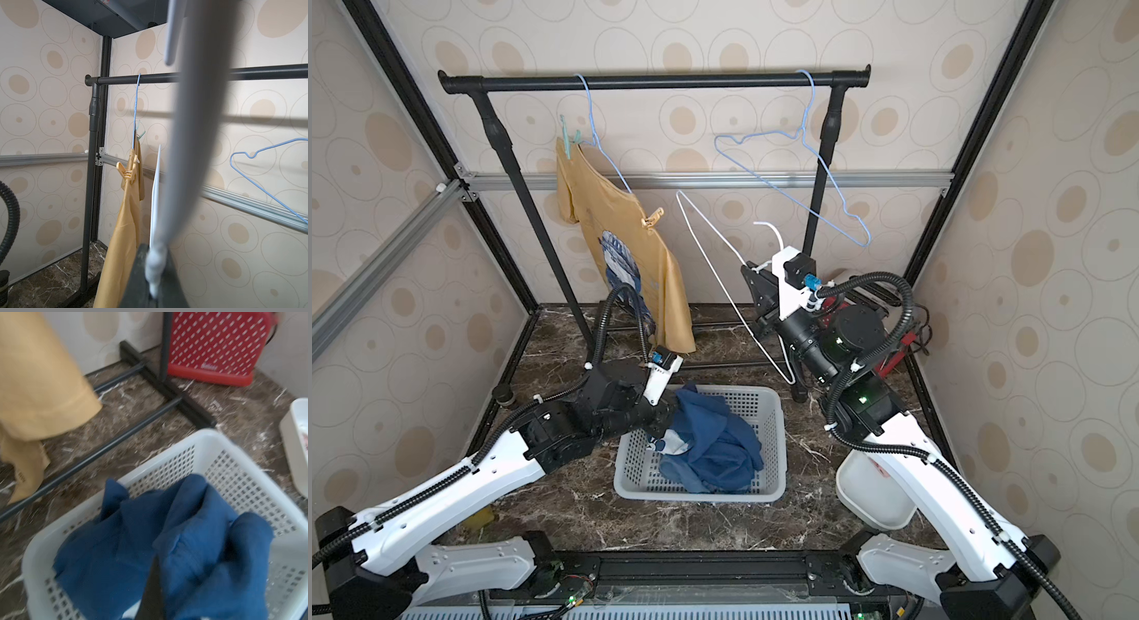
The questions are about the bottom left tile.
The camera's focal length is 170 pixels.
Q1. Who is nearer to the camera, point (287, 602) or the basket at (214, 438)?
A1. For point (287, 602) versus the basket at (214, 438), closer to the camera is point (287, 602).

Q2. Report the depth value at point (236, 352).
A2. The depth of point (236, 352) is 432 mm.

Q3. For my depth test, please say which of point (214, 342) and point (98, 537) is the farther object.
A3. From the camera's viewpoint, the farther of point (214, 342) and point (98, 537) is point (214, 342).

